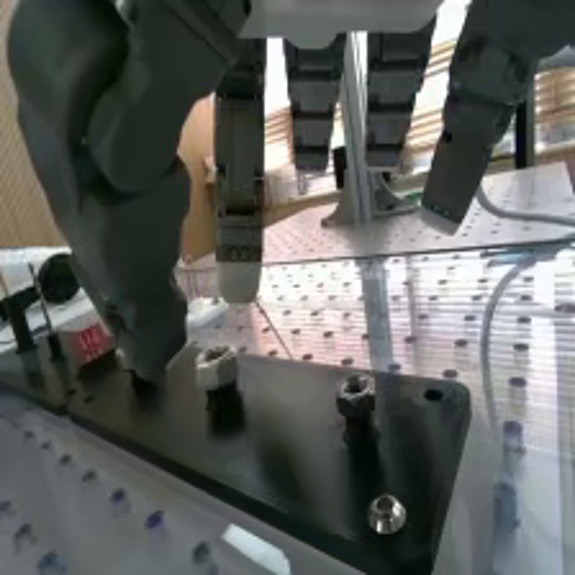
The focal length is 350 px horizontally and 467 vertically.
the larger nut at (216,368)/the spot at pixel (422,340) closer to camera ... larger nut at (216,368)
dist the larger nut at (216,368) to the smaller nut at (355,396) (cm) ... 6.4
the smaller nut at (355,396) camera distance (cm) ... 11.2
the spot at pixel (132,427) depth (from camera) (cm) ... 16.0
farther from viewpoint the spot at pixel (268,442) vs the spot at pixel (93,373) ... spot at pixel (93,373)
